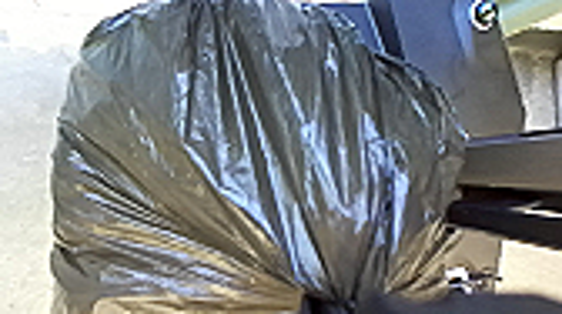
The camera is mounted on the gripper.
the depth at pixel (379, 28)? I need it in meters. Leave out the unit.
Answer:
0.529
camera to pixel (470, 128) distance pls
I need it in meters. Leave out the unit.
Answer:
0.547
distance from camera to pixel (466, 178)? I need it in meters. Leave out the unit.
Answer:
0.224
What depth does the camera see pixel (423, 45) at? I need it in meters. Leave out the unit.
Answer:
0.523
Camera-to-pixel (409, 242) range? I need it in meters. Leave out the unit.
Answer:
0.132
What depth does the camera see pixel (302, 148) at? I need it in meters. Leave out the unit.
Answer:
0.131
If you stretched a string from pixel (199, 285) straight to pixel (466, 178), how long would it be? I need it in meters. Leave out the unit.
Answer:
0.200
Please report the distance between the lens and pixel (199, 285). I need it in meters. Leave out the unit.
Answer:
0.132
